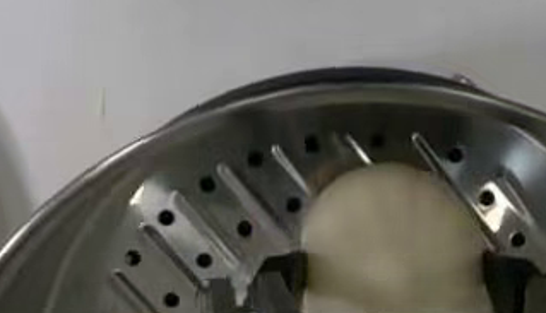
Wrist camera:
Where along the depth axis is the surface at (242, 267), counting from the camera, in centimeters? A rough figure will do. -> 25 centimeters
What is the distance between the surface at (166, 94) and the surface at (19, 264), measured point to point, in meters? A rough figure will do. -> 0.22 meters
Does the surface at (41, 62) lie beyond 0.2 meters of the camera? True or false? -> true
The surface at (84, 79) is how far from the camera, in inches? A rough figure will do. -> 15 inches
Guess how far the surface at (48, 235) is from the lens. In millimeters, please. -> 192 millimeters
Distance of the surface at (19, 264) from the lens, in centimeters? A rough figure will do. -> 19 centimeters
